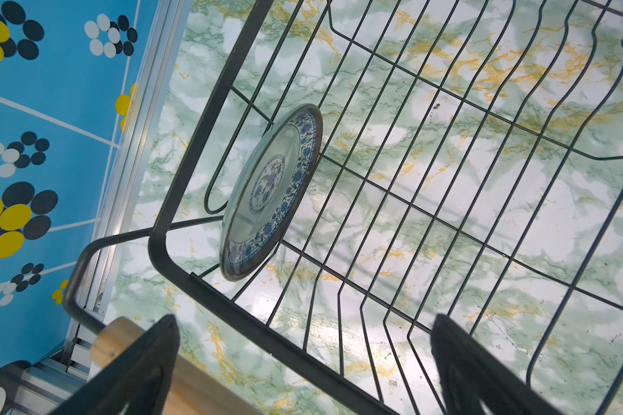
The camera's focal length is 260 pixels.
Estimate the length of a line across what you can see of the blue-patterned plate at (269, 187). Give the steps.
Actual span ~ 14.0 cm
Edges: (225, 277), (311, 104)
Apparent span = sqrt((311 - 225)**2 + (277 - 104)**2) = 193 px
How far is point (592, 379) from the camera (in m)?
0.27
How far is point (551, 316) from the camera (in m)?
0.27
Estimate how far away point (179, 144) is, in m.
0.33
